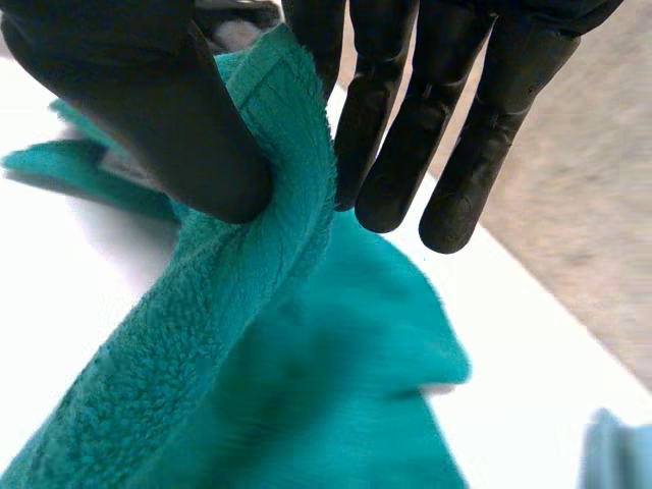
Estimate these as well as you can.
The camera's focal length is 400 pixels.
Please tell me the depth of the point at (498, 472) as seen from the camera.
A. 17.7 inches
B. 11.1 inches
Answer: B
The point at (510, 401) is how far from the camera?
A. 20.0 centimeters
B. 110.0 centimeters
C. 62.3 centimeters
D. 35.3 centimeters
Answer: D
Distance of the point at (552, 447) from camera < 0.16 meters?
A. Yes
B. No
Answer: B
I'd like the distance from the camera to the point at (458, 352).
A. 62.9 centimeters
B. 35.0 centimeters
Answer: B
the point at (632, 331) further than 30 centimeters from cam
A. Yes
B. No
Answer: A
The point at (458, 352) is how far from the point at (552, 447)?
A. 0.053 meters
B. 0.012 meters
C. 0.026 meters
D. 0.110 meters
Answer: D
